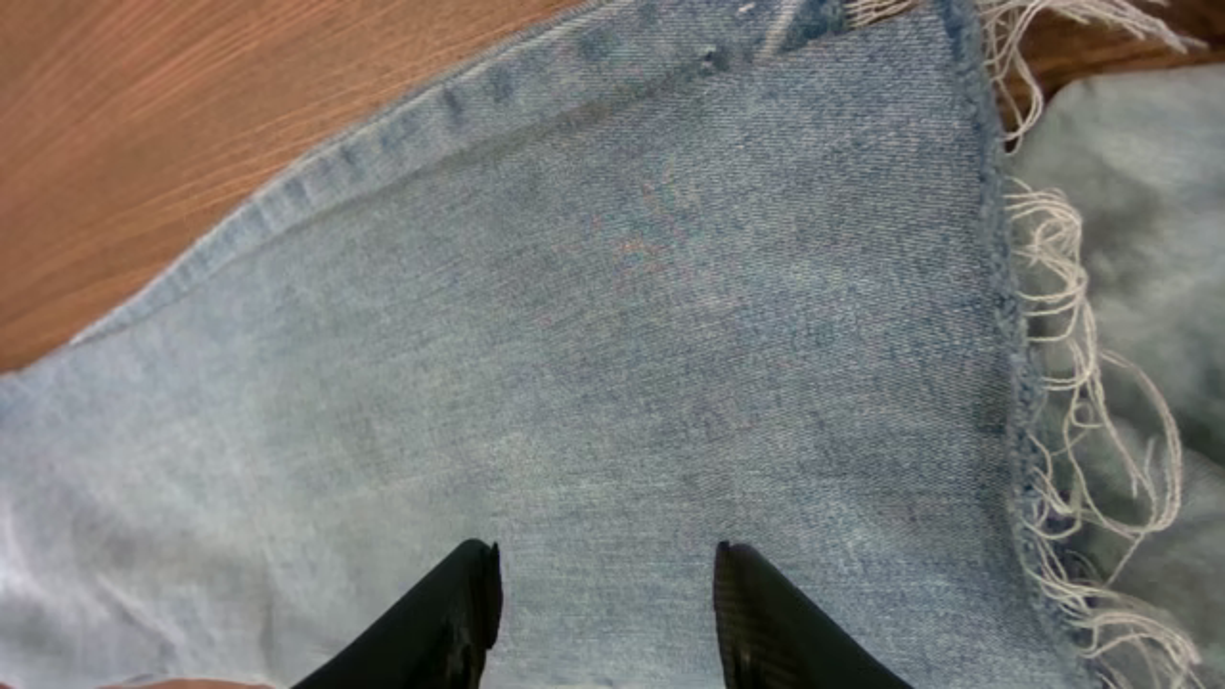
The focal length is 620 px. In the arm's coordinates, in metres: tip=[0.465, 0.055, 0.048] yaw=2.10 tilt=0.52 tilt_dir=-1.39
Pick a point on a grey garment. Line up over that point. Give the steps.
Grey garment: at (598, 326)
Spot straight below the gripper: (727, 436)
Offset right in the picture ~ -0.034 m
Offset up in the picture ~ 0.022 m
Picture right, in the arm's axes = (cos(yaw), sin(yaw)) = (cos(2.10), sin(2.10)) = (-0.505, 0.863)
Picture up, in the arm's axes = (-sin(yaw), cos(yaw)) = (-0.863, -0.505)
Move = offset right * picture right + offset up * picture up = -0.034 * (-0.505, 0.863) + 0.022 * (-0.863, -0.505) = (-0.002, -0.040) m
Target = tip + move = (0.465, 0.055) + (-0.002, -0.040) = (0.463, 0.015) m
Distance to move = sqrt((-0.002)**2 + (-0.040)**2) = 0.040 m
Lined up already (within 0.02 m)? 0.040 >= 0.02, so no
